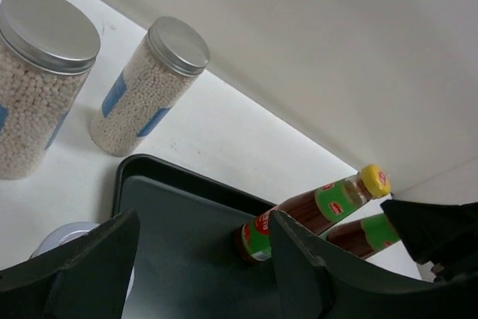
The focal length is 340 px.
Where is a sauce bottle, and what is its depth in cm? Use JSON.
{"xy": [317, 208], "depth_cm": 34.8}
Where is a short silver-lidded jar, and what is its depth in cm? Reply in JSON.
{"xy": [44, 44], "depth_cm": 19.3}
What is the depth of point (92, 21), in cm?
45.9
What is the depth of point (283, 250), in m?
0.120
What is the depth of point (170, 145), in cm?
43.9
